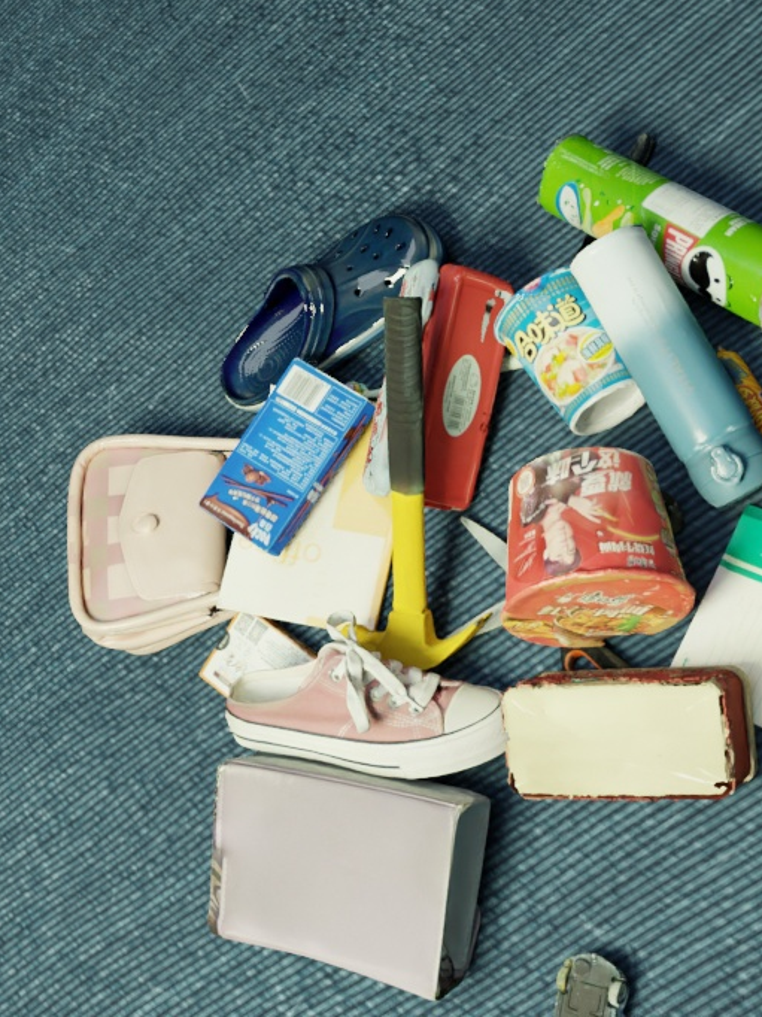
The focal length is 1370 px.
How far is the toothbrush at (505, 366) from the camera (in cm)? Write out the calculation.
Edges: (356, 390), (520, 362)
Actual size across the view ~ 14.5 cm
Size in the image = sqrt((520 - 356)**2 + (390 - 362)**2) = 166 px
Depth = focal length * actual size / size in the image = 1370 * 14.5 / 166 = 119.7 cm
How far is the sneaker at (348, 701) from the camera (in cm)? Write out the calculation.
Edges: (230, 688), (506, 744)
Actual size across the view ~ 21.6 cm
Size in the image = sqrt((506 - 230)**2 + (744 - 688)**2) = 282 px
Depth = focal length * actual size / size in the image = 1370 * 21.6 / 282 = 104.9 cm
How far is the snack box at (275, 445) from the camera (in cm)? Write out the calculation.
Edges: (338, 381), (238, 533)
Actual size across the view ~ 15.8 cm
Size in the image = sqrt((338 - 238)**2 + (533 - 381)**2) = 182 px
Depth = focal length * actual size / size in the image = 1370 * 15.8 / 182 = 118.9 cm
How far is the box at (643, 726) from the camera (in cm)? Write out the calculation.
Edges: (505, 733), (753, 733)
Actual size across the view ~ 17.6 cm
Size in the image = 753 - 505 = 248 px
Depth = focal length * actual size / size in the image = 1370 * 17.6 / 248 = 97.2 cm
